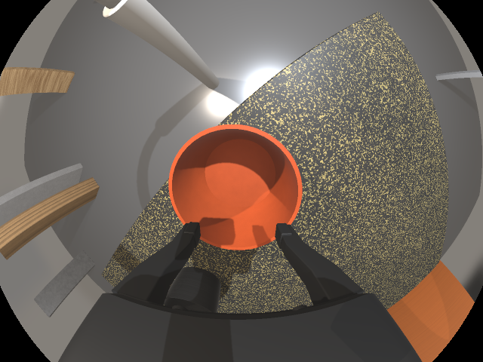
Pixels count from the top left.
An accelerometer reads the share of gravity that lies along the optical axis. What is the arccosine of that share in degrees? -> 19
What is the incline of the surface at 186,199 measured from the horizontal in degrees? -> 86
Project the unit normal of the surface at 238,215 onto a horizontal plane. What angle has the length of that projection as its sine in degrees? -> 72
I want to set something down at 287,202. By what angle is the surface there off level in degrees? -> 85
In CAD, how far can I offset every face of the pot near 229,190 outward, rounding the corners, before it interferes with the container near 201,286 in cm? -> 15.1
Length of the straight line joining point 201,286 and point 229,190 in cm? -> 19.6
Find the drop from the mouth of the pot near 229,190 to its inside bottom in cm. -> 7.4
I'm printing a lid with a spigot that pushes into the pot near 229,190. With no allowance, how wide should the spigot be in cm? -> 12.4
